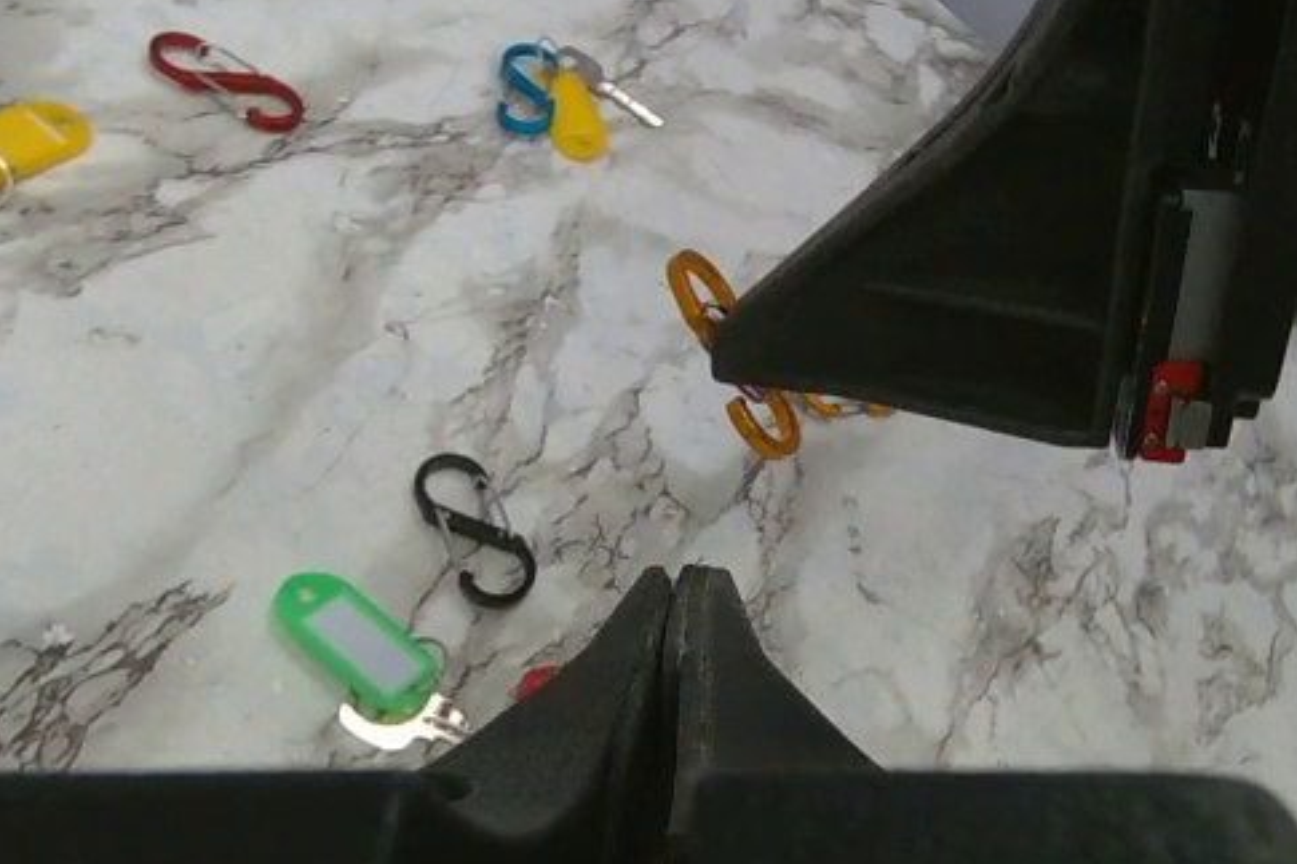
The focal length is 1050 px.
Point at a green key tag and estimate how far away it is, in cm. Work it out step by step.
Location: (383, 667)
Edge pixels: (281, 585), (427, 702)
Size in the image = √((427 - 281)² + (702 - 585)²) = 187 px
Actual size ≈ 4.8 cm
Distance = focal length × actual size / size in the image = 1050 × 4.8 / 187 = 27.0 cm
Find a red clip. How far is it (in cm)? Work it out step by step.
Location: (212, 78)
Edge pixels: (154, 41), (298, 122)
Size in the image = √((298 - 154)² + (122 - 41)²) = 165 px
Actual size ≈ 5.3 cm
Distance = focal length × actual size / size in the image = 1050 × 5.3 / 165 = 33.7 cm
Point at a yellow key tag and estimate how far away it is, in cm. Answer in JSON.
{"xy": [33, 137], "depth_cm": 30.5}
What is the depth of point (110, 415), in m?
0.276
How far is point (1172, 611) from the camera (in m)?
0.428
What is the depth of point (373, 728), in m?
0.263
